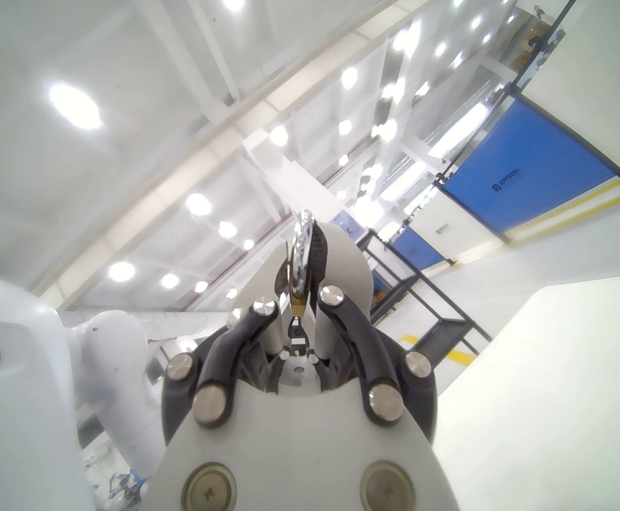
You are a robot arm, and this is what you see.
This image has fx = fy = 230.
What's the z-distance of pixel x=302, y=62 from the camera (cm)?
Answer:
around 352.4 cm
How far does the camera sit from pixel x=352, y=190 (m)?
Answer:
around 6.527 m
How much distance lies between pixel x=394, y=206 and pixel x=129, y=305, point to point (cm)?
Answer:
around 650.6 cm
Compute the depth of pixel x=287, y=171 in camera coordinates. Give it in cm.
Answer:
around 380.7 cm
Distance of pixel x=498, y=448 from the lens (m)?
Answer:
around 0.316 m
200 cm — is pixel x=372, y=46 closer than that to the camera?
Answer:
no
